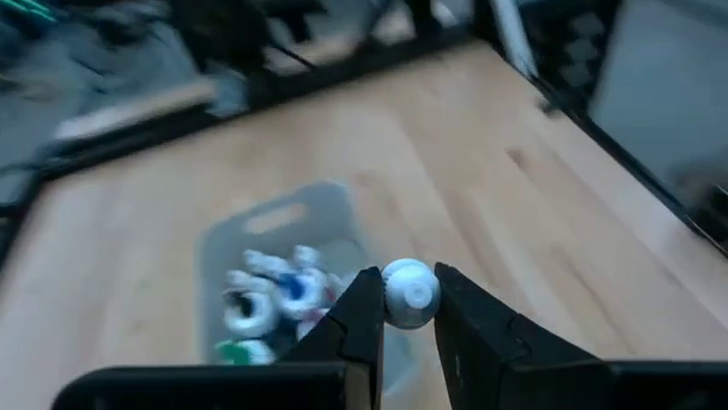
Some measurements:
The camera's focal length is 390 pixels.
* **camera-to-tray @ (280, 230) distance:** 15 inches.
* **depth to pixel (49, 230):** 21 inches.
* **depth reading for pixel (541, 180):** 16 inches.
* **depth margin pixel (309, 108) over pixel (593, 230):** 9 inches.
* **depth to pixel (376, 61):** 24 inches.
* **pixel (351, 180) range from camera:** 18 inches.
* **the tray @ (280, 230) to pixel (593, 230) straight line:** 12 inches.
